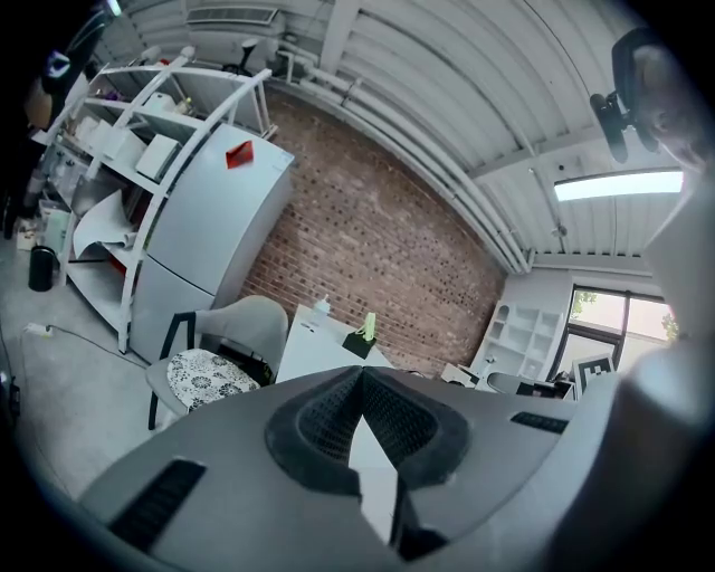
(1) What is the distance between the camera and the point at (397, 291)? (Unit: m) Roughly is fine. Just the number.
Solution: 1.8
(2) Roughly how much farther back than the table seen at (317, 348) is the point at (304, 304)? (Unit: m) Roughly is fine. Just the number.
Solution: 0.8
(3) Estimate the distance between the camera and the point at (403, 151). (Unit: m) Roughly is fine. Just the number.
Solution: 1.4
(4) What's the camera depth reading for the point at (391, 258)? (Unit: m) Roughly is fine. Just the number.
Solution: 1.7
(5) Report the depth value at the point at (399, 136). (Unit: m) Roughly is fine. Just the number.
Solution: 1.3
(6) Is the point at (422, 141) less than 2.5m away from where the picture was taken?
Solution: yes
